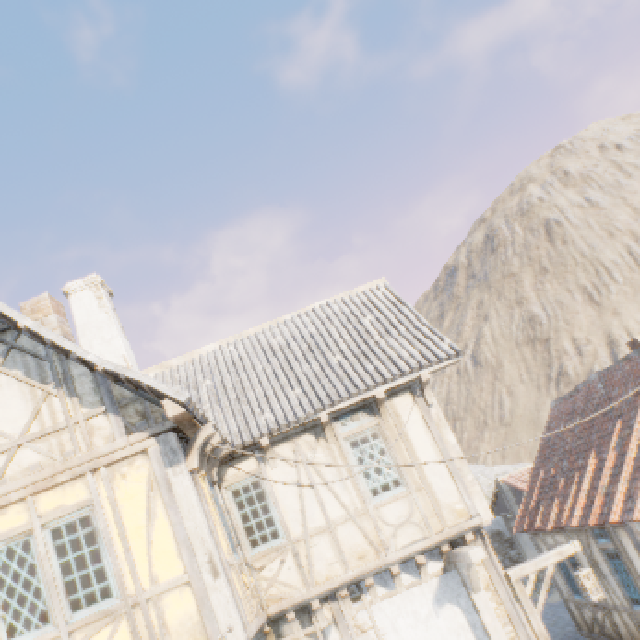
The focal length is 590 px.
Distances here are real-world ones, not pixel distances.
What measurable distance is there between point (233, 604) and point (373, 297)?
841cm

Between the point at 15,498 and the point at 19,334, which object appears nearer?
the point at 15,498

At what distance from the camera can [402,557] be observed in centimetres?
1063

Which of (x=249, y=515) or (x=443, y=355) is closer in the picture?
(x=249, y=515)

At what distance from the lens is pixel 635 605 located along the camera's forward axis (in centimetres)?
1220

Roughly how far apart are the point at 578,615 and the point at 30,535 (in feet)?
46.1

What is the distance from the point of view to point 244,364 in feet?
43.2

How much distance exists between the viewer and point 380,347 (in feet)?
40.9

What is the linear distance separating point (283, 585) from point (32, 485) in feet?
15.8

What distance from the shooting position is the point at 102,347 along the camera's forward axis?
13.1 metres

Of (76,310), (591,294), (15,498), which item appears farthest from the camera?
(591,294)

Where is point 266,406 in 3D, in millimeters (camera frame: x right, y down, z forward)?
(-1095, 1794, 11716)

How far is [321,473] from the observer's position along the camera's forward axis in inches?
437

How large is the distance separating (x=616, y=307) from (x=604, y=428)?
52.9 meters

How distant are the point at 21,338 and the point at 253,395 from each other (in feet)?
15.8

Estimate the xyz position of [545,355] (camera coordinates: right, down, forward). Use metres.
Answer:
(23.97, 4.09, 63.89)

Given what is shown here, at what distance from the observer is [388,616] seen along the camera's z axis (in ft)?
35.0

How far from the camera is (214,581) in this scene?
24.7 ft

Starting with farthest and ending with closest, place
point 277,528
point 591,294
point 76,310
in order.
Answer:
point 591,294 → point 76,310 → point 277,528

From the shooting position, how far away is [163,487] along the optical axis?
7.93 m

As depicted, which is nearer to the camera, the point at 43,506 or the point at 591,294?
the point at 43,506

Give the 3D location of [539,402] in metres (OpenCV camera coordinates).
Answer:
(21.79, 8.58, 59.12)

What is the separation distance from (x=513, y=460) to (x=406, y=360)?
1895 inches
